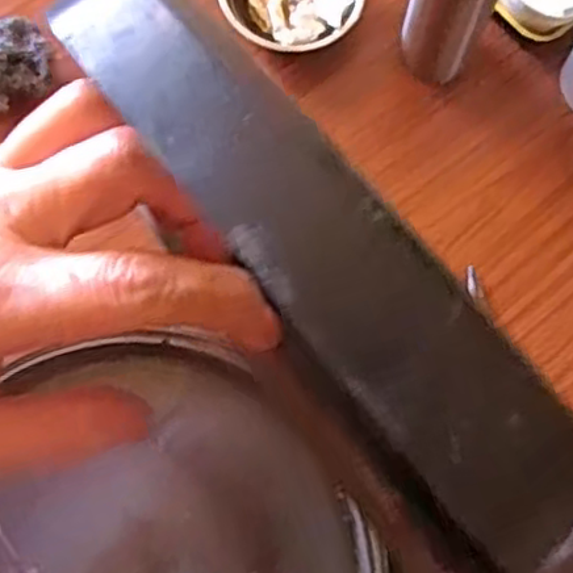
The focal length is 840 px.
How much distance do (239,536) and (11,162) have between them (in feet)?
1.353

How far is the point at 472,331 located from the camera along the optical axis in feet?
0.567

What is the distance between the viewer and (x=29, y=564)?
0.591 metres

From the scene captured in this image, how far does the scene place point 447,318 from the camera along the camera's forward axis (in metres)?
0.173

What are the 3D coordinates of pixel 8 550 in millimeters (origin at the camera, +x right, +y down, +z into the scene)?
(-184, 173, 591)

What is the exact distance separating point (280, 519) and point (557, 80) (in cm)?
44.1

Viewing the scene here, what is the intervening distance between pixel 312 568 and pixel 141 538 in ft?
0.385

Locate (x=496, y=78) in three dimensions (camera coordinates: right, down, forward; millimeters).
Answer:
(188, -186, 727)

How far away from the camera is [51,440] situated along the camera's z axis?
0.247m

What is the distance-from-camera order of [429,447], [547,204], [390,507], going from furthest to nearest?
[547,204] > [390,507] > [429,447]

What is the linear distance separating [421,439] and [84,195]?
10.7 cm

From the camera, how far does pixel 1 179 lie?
23.0 centimetres

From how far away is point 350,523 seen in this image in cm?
58.4

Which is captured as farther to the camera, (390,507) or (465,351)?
(390,507)

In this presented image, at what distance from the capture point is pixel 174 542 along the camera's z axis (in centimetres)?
59.4

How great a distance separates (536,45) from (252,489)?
1.473 ft

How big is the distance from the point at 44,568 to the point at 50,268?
1.404ft

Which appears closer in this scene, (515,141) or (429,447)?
(429,447)

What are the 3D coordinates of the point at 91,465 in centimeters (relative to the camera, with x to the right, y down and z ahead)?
(-13.3, 12.1, 60.2)

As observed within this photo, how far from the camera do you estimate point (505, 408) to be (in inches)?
6.69

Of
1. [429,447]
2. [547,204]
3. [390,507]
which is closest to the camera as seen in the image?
[429,447]

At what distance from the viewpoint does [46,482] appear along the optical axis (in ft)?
1.967
